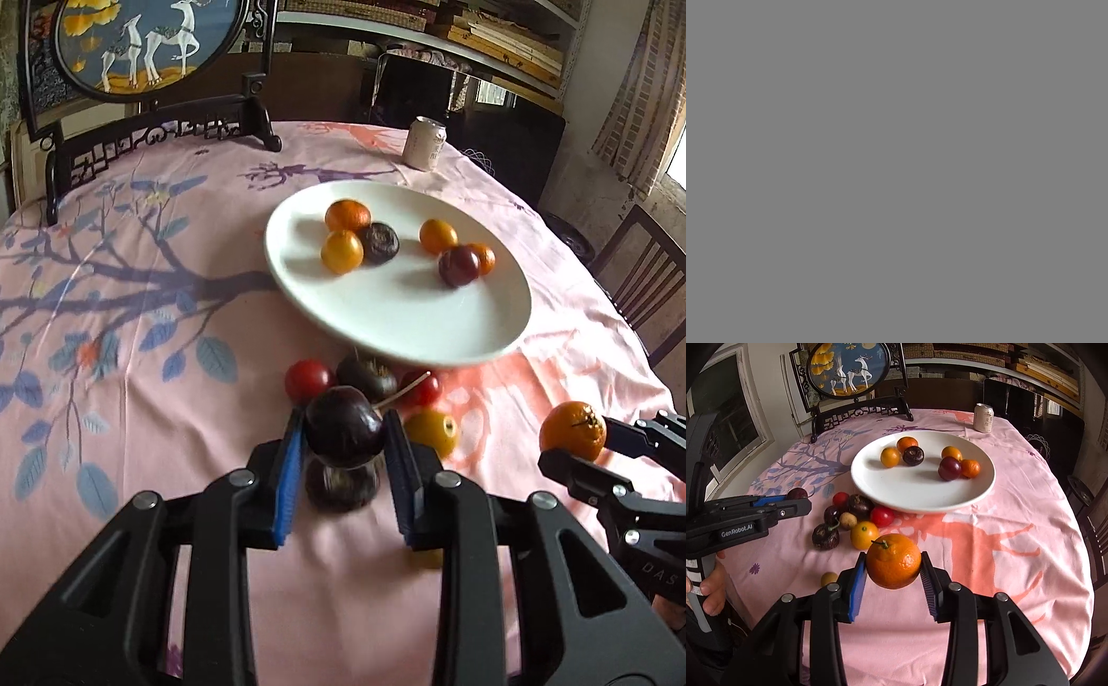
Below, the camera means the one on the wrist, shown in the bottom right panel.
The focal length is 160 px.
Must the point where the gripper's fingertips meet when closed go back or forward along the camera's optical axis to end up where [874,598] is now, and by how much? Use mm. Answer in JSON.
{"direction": "forward", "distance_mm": 32}

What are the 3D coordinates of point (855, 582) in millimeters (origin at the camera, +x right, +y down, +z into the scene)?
(-21, 36, 80)

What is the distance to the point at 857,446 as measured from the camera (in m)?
0.398

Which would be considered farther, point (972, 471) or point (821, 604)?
point (972, 471)

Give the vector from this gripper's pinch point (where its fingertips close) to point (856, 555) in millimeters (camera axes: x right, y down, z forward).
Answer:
(-50, 15, 71)

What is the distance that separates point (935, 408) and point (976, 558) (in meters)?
1.203

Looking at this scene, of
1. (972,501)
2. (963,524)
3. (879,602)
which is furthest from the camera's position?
(963,524)

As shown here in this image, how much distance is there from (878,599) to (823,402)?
5.569 feet

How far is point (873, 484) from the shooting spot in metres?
0.272

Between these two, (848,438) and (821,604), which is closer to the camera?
(821,604)

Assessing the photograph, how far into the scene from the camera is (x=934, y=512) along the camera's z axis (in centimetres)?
19.0

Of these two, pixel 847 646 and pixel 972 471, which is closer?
pixel 847 646

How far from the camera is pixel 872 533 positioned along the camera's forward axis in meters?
0.186

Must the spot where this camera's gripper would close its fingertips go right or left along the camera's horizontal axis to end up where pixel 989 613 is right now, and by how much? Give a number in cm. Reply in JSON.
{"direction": "right", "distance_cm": 4.6}

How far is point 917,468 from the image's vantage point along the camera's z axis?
0.294 meters

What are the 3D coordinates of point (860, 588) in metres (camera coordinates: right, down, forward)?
(-0.020, 0.043, 0.087)

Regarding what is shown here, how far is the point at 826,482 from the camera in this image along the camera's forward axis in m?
0.315

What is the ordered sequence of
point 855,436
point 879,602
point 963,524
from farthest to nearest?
point 855,436 → point 963,524 → point 879,602

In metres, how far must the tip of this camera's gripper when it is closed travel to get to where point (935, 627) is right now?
0.086

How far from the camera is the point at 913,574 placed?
10.3 centimetres

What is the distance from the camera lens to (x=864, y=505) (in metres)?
0.218

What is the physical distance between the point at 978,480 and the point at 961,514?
77 millimetres

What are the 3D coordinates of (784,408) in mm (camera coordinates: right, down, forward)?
(-994, -962, 961)

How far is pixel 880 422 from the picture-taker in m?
0.527

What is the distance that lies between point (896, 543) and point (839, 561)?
123mm

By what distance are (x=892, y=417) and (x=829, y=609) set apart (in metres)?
0.654

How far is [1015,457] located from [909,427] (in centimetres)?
32.5
